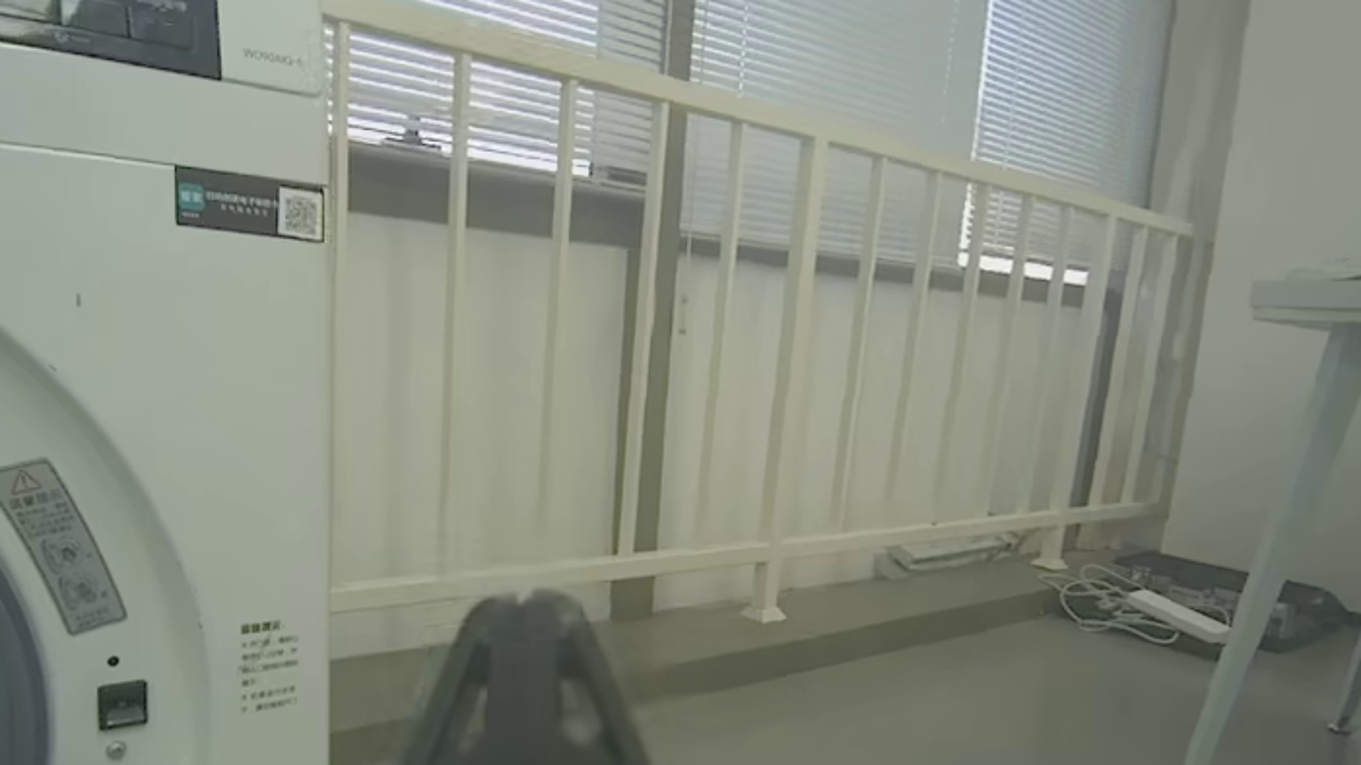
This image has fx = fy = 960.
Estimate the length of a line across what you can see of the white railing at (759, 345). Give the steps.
Physical size ≈ 89.0 cm
Endpoints: (755, 616), (764, 101)
Size in pixels = √((764 − 755)² + (616 − 101)²) = 515 px
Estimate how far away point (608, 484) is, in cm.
158.4
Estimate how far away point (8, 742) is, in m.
0.391
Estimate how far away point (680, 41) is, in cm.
147.9
